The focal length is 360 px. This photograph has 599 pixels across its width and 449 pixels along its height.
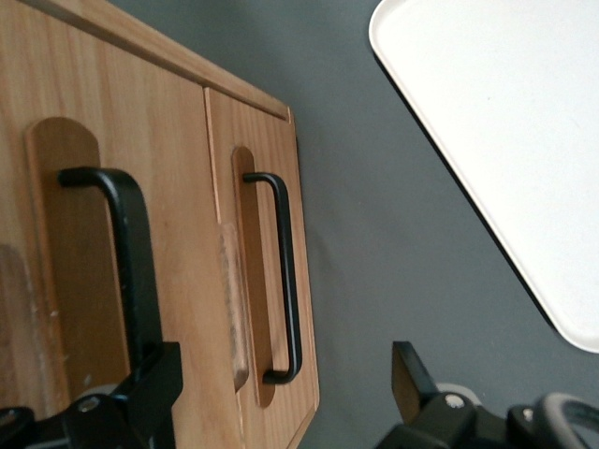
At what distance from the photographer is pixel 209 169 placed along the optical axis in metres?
0.242

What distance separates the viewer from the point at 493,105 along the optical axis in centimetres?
33.3

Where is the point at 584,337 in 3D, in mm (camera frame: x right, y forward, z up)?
(259, 329, -104)

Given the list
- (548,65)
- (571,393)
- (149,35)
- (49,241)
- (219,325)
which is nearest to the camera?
(49,241)

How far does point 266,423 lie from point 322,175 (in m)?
0.249

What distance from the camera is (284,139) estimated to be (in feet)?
1.213

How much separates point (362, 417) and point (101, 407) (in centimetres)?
38.7

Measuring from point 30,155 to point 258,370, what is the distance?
21.8 cm

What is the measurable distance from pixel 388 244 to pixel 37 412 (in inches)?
12.59

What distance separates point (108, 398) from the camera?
100 mm

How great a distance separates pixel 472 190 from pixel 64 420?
0.349 meters

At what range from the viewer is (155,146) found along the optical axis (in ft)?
0.642

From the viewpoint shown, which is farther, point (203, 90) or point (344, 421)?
point (344, 421)

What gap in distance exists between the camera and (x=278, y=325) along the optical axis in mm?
319

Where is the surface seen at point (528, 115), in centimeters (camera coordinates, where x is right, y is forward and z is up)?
(20.4, 32.5, 10.0)

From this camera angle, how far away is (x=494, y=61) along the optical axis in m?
0.329

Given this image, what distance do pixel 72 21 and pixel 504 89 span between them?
0.336 m

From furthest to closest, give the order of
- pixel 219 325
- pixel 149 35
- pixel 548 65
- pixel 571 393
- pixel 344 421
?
pixel 344 421 > pixel 571 393 > pixel 548 65 > pixel 219 325 > pixel 149 35

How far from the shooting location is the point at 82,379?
14.2cm

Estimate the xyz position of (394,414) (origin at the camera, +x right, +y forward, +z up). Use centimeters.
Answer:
(10.2, 40.4, -21.4)

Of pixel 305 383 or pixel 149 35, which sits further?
pixel 305 383

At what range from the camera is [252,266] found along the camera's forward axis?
28.5 cm

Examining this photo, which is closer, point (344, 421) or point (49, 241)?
point (49, 241)
